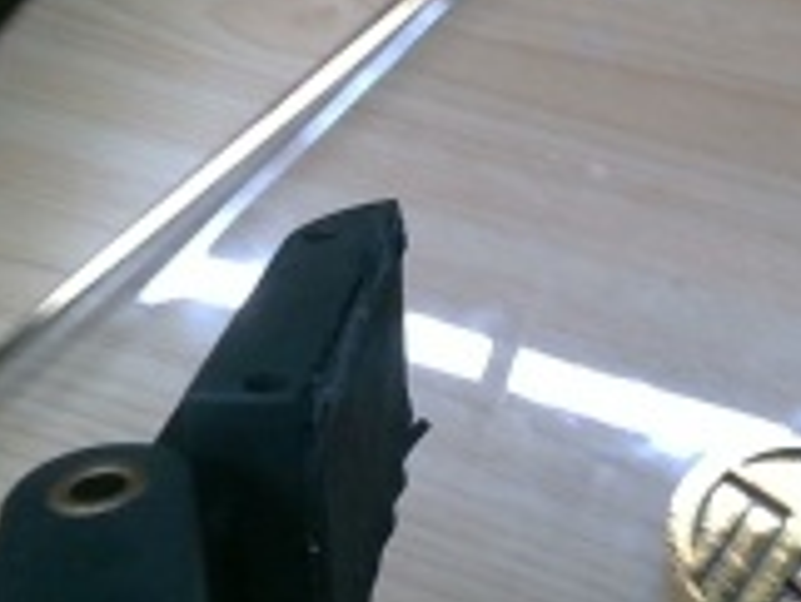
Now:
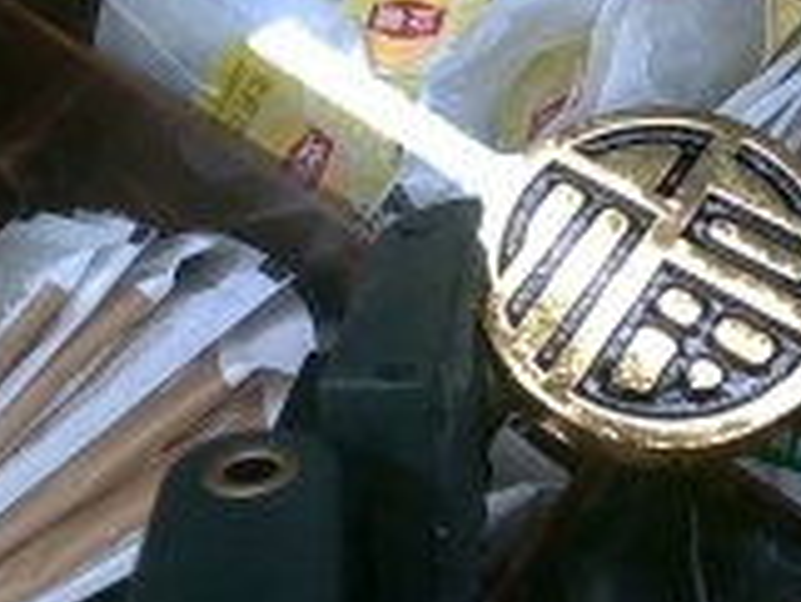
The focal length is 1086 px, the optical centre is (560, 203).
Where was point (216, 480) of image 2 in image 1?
on the gripper
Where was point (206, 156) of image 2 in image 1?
out of view
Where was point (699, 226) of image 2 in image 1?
moved
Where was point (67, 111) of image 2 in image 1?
out of view
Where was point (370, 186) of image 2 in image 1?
out of view
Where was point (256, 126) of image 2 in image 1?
out of view
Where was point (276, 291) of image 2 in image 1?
out of view
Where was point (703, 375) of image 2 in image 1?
moved
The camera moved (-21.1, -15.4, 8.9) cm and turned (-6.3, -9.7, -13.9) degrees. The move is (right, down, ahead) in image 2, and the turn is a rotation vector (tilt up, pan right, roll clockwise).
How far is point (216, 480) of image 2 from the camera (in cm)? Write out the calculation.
In image 1: it moves with the camera, so can't triangulate
Depth: about 6.6 cm
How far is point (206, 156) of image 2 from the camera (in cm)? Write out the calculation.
In image 1: out of view, so can't triangulate
Depth: about 15.1 cm
